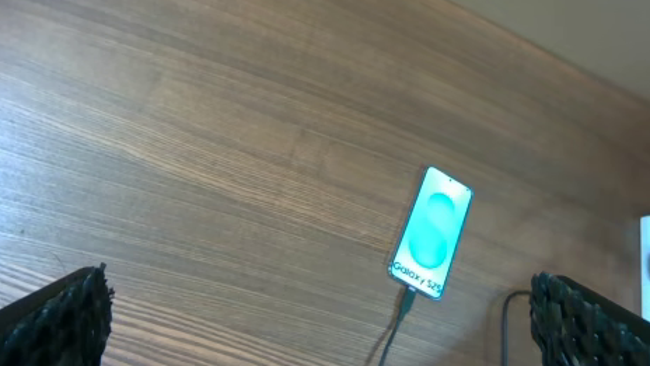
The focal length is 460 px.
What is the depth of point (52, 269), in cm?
40.0
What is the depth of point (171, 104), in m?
0.49
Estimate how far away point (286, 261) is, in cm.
47.3
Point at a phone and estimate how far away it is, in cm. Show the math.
Location: (420, 264)
Endpoints: (413, 286), (454, 179)
Size in the image = √((454 − 413)² + (286 − 179)²) = 115 px
True size ≈ 14.3 cm
Depth = focal length × true size / size in the image = 460 × 14.3 / 115 = 57.2 cm
